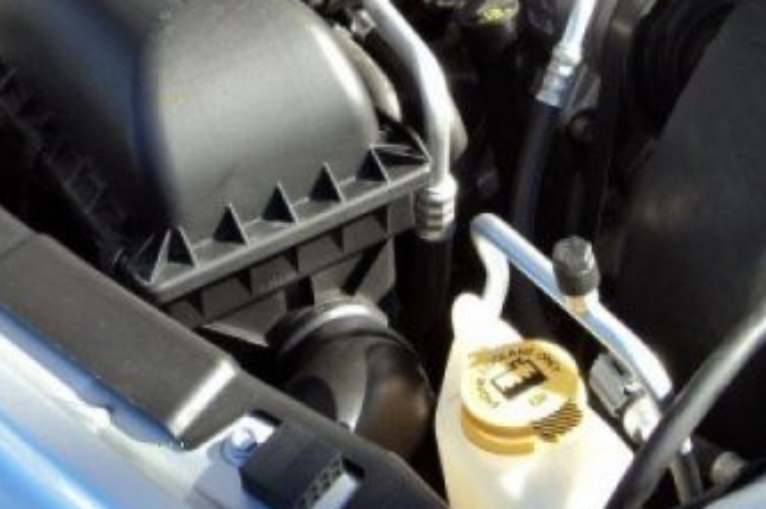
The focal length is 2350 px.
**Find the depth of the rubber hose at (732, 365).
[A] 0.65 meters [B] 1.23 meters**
B

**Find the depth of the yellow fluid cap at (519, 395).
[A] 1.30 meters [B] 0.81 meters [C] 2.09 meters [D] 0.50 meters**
A

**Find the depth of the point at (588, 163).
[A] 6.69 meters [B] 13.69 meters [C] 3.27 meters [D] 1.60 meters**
D

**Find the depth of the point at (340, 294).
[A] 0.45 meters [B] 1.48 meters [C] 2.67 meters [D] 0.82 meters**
B

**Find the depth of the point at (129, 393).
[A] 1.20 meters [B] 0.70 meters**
A

